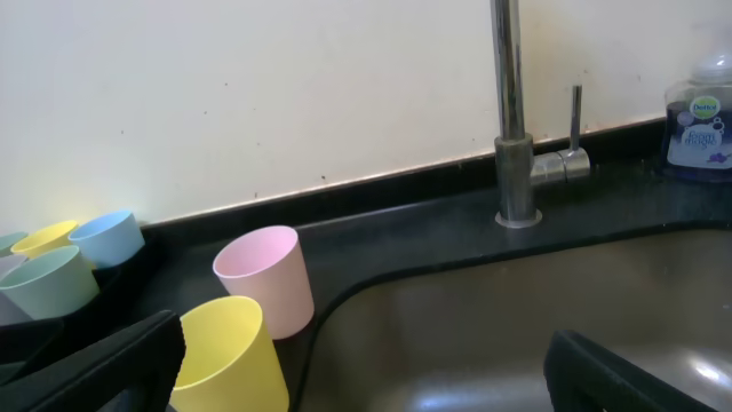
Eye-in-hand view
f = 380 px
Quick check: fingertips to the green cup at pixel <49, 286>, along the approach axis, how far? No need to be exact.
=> 224 millimetres.
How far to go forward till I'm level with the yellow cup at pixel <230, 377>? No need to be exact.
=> 70 millimetres.
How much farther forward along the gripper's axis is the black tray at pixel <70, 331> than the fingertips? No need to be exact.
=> 194 millimetres.
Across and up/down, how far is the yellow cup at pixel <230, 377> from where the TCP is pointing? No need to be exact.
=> 78 millimetres to the left and 107 millimetres down.
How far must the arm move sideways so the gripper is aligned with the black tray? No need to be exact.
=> 299 millimetres to the left.
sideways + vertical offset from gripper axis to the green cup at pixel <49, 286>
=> 329 millimetres to the left and 175 millimetres down.
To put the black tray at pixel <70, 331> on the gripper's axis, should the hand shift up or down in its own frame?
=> Down.
